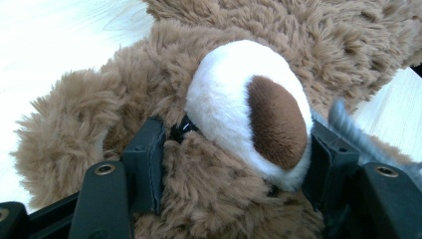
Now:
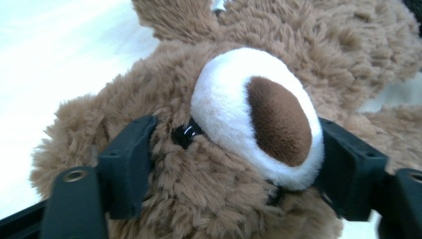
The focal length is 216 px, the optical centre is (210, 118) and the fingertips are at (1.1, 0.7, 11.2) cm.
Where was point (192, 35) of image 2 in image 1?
[190, 15]
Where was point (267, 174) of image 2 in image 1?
[260, 175]
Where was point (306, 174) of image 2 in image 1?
[297, 177]
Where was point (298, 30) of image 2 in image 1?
[303, 23]
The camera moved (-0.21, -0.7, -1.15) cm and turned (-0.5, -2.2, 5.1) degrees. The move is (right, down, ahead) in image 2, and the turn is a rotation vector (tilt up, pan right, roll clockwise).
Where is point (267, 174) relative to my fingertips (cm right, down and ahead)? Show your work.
Match in image 1: (260, 175)
Lens distortion: small
With the camera's turn undone = (260, 175) rotated by (0.5, 2.2, -5.1) degrees = (274, 168)
Disparity in x = 274 - 267 = 7 px, too small to triangulate
Depth by eye ~ 8.9 cm
Right of the camera = (x - centre x) * depth / focal length = (267 - 210) * 8.9 / 216 = 2.3 cm
Down from the camera = (y - centre y) * depth / focal length = (174 - 118) * 8.9 / 216 = 2.3 cm
From the fingertips = (right, down, depth) - fingertips = (2.3, 2.3, 8.9) - (1.1, 0.7, 11.2) = (1.2, 1.6, -2.3) cm
Between the fingers? maybe
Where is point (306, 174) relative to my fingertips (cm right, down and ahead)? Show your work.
Match in image 1: (297, 177)
Lens distortion: small
With the camera's turn undone = (297, 177) rotated by (0.5, 2.2, -5.1) degrees = (312, 168)
Disparity in x = 312 - 306 = 6 px, too small to triangulate
Depth by eye ~ 8.8 cm
Right of the camera = (x - centre x) * depth / focal length = (306 - 210) * 8.8 / 216 = 3.9 cm
Down from the camera = (y - centre y) * depth / focal length = (174 - 118) * 8.8 / 216 = 2.3 cm
From the fingertips = (right, down, depth) - fingertips = (3.9, 2.3, 8.8) - (1.1, 0.7, 11.2) = (2.8, 1.6, -2.4) cm
Between the fingers? maybe
